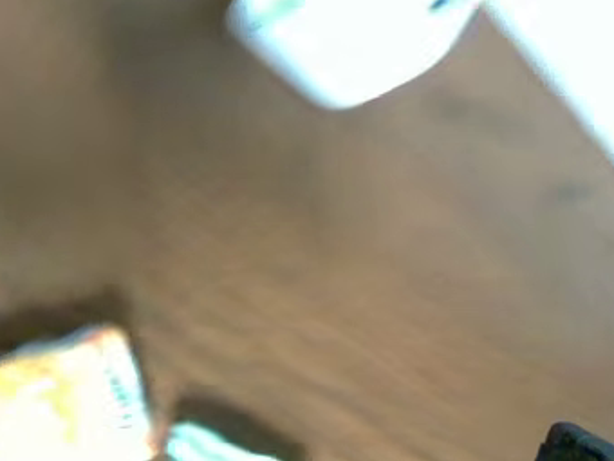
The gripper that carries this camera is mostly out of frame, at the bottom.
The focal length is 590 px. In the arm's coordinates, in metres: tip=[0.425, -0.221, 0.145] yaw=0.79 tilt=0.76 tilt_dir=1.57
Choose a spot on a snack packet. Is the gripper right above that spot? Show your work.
Snack packet: at (49, 402)
Spot straight below the gripper: (30, 354)
Error right in the image ~ 0.007 m
Error up in the image ~ -0.018 m
Image right, in the arm's axes = (cos(yaw), sin(yaw)) = (cos(0.79), sin(0.79)) = (0.704, 0.710)
Image up, in the arm's axes = (-sin(yaw), cos(yaw)) = (-0.710, 0.704)
Move = error right * image right + error up * image up = 0.007 * (0.704, 0.710) + (-0.018) * (-0.710, 0.704) = (0.018, -0.008) m
New position = tip + move = (0.425, -0.221) + (0.018, -0.008) = (0.443, -0.229) m
Distance to move = sqrt(0.018**2 + (-0.008)**2) = 0.01970 m
Lined up (within 0.02 m)? 0.01970 < 0.02, so yes
